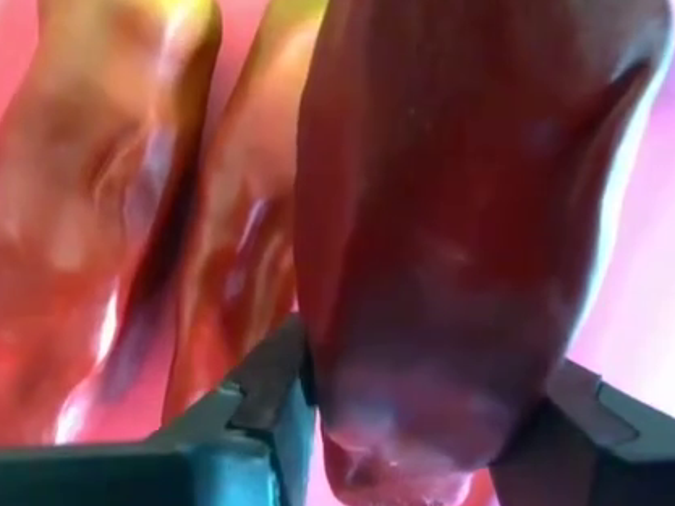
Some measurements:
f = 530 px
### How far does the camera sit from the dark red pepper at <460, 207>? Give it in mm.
63

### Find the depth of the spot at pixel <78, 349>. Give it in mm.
104

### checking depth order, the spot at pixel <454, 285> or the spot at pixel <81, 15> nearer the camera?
spot at pixel <454, 285>

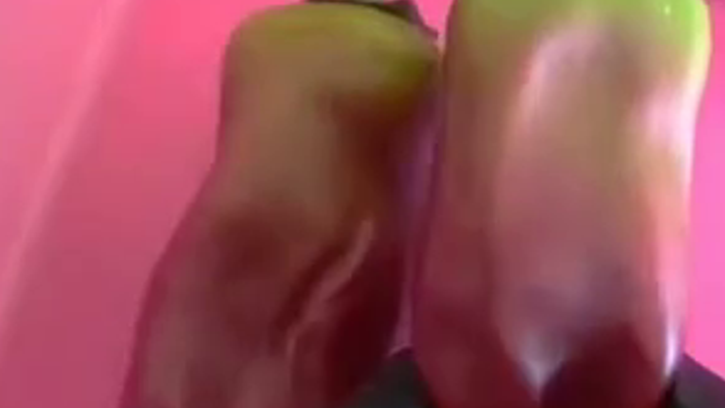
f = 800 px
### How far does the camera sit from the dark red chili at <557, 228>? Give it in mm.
82

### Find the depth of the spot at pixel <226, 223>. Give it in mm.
101

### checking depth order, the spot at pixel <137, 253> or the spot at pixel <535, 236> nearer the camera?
spot at pixel <535, 236>

